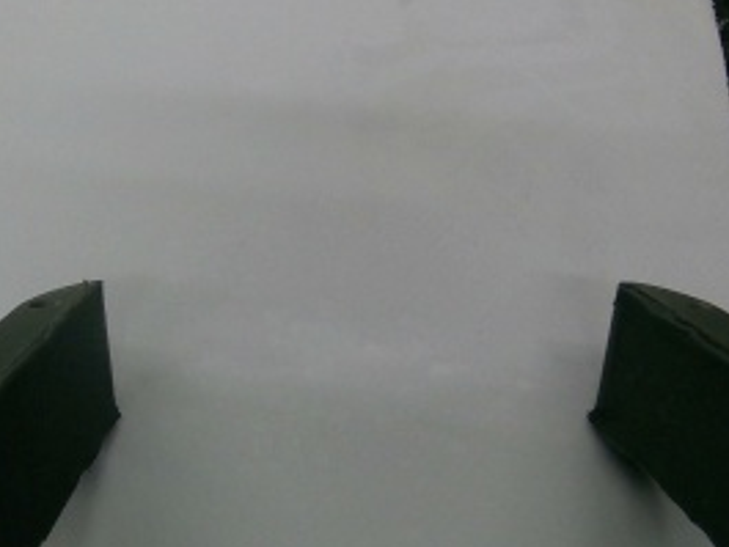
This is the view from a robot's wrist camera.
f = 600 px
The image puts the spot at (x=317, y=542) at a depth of 4.1 in.
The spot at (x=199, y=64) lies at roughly 5.8 in from the camera.
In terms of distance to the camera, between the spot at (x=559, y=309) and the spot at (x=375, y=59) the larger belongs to the spot at (x=375, y=59).
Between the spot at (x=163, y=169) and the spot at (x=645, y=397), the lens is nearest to the spot at (x=645, y=397).
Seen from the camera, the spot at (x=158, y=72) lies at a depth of 5.7 in.
